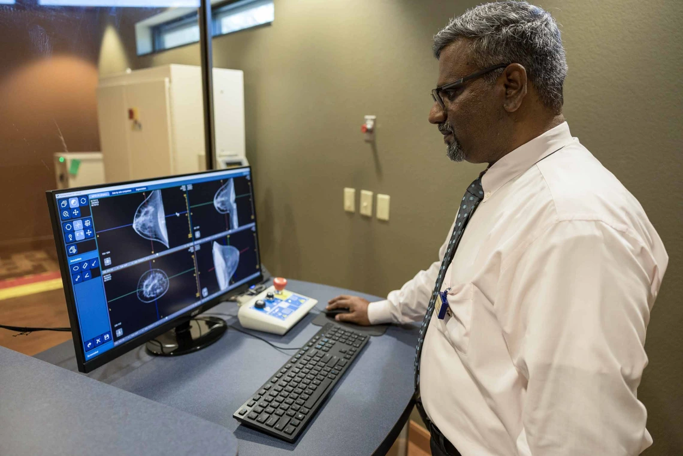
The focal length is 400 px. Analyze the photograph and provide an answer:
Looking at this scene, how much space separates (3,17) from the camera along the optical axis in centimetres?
140

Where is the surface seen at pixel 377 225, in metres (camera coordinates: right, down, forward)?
(0.19, -0.01, 2.12)

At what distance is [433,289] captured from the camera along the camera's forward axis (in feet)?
3.67

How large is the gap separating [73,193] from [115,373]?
0.47 meters

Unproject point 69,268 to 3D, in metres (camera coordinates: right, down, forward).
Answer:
(-0.58, 0.09, 0.84)

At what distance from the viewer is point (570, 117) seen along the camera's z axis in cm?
142

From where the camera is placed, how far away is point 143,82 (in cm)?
223

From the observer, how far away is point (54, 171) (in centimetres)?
160

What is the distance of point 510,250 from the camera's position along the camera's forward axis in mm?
744

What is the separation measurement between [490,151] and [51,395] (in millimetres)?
967

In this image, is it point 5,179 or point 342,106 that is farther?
point 342,106

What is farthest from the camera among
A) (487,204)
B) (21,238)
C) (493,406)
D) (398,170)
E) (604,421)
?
(398,170)

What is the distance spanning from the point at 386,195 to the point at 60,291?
1.46 m

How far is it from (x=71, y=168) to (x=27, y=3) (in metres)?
0.75

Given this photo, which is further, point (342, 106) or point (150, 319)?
point (342, 106)

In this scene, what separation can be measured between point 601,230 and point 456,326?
14.1 inches

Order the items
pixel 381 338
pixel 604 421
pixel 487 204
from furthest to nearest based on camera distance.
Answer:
pixel 381 338, pixel 487 204, pixel 604 421

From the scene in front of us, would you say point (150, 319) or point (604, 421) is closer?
point (604, 421)

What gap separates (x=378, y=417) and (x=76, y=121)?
180 centimetres

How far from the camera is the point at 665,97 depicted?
1.23 meters

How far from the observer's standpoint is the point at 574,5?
1360mm

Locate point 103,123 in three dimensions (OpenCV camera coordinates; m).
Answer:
(-1.37, -0.60, 2.29)

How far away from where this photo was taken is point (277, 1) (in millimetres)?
2381
